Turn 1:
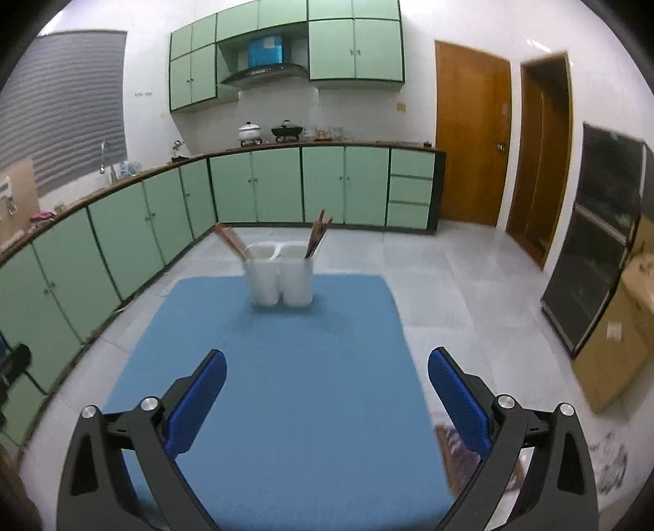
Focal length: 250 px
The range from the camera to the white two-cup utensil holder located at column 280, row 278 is 0.529 m.
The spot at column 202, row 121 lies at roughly 2.295 m from the camera.
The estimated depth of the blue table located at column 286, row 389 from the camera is 0.376 m.
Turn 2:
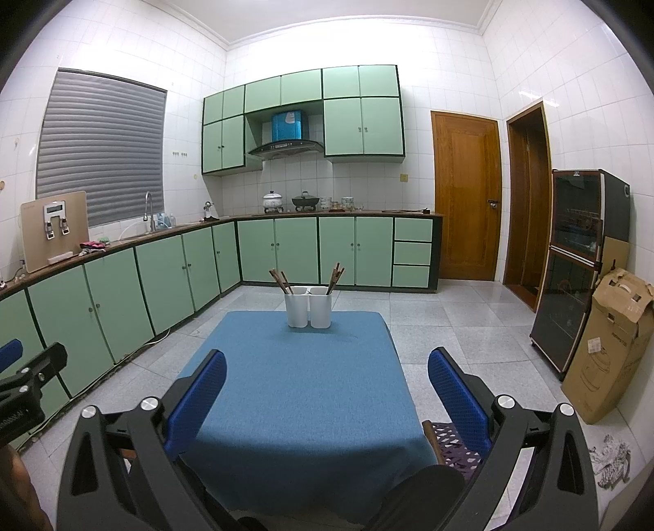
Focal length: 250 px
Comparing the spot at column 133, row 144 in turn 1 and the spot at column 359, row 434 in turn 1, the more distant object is the spot at column 133, row 144 in turn 1.
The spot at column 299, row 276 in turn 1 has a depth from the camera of 0.515 m.
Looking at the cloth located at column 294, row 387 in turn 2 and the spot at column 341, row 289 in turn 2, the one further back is the spot at column 341, row 289 in turn 2.
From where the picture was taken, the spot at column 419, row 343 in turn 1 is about 1.101 m away.
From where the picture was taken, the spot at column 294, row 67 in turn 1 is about 1.547 m away.
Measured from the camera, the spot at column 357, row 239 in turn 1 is 2.069 m away.
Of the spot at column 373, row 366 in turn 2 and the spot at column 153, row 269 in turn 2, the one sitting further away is the spot at column 153, row 269 in turn 2.
